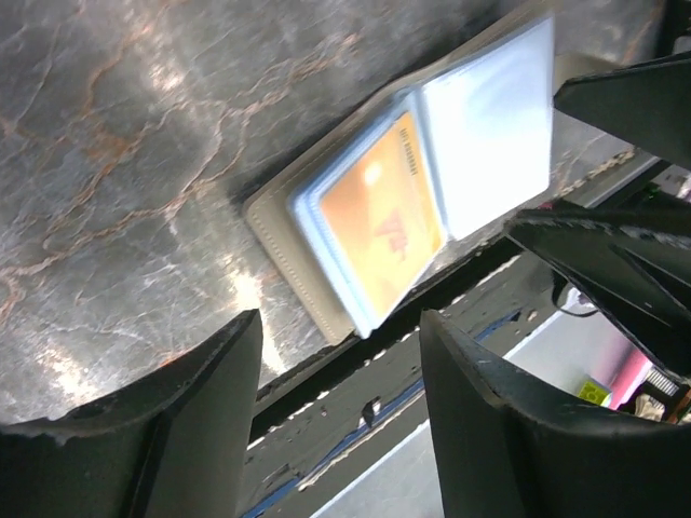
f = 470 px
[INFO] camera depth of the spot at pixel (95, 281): 149 millimetres.
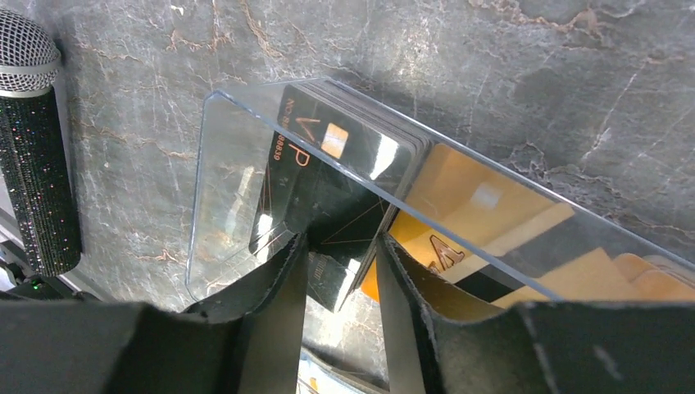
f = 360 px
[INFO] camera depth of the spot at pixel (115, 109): 238 millimetres.
